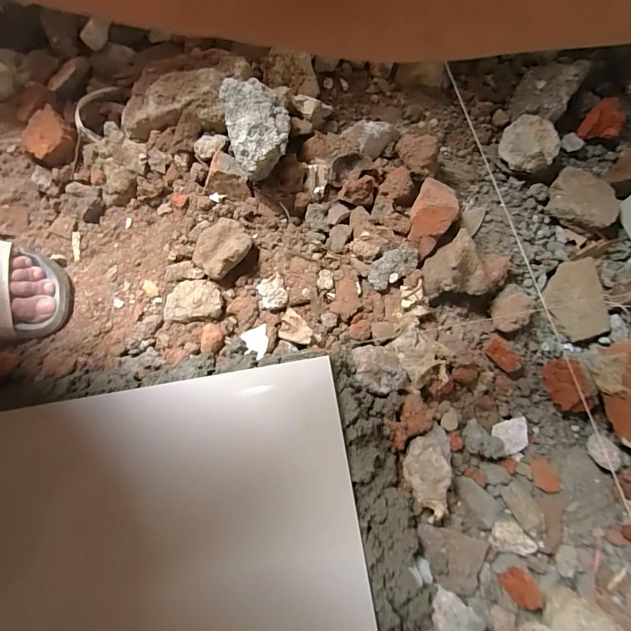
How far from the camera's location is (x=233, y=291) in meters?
0.458

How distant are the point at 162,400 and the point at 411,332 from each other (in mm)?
273

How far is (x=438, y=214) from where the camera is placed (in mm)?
423

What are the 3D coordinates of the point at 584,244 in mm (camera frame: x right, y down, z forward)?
(345, -91, 490)

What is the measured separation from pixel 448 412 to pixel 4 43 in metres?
0.787

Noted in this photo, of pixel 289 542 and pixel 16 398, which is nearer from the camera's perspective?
pixel 289 542

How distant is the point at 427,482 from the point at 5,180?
613mm

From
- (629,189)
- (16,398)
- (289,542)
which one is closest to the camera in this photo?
(289,542)

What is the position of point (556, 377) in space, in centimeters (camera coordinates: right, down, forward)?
(27.0, 7.0, 42.7)

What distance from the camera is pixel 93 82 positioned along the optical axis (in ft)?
1.745

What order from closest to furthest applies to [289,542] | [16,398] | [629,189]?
[289,542]
[16,398]
[629,189]

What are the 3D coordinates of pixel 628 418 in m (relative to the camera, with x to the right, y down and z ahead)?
(0.327, 0.107, 0.399)

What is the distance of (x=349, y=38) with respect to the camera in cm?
15.6

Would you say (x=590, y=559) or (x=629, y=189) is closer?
(x=590, y=559)

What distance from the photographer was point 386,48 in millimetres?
159

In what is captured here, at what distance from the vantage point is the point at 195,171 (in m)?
0.483

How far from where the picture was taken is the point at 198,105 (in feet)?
1.508

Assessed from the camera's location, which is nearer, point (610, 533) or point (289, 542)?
point (289, 542)

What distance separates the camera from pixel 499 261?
0.449m

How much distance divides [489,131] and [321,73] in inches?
9.87

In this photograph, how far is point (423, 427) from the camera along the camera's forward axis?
41.8 centimetres

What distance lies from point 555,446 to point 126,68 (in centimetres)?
73.7

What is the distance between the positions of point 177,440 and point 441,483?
26.8 cm
